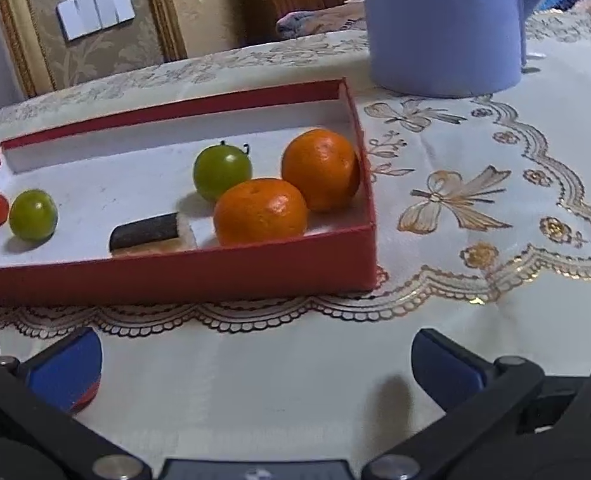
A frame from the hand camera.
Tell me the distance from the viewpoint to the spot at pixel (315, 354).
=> 0.179 m
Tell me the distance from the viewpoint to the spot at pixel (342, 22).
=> 1.038 m
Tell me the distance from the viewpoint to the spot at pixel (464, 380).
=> 0.102 m
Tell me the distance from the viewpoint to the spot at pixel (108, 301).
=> 0.214 m
